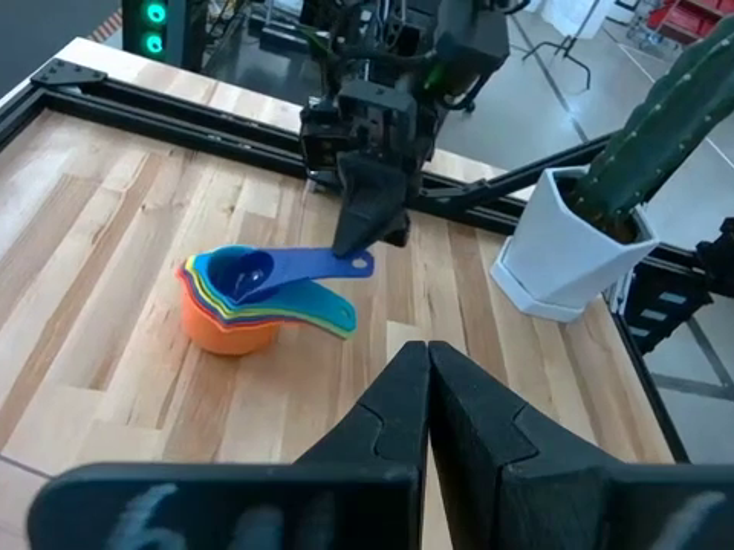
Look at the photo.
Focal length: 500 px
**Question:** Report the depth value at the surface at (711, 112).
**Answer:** Its depth is about 414 mm.

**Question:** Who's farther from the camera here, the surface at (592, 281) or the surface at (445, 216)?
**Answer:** Looks like the surface at (445, 216).

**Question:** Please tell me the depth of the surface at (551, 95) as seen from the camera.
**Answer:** Roughly 3747 mm.

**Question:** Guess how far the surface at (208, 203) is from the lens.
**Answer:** 551 mm or so.

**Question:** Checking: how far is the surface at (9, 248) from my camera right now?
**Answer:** Roughly 432 mm.

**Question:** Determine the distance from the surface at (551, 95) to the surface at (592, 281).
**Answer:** I get 3686 mm.

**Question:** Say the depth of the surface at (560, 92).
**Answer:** Estimated at 3865 mm.

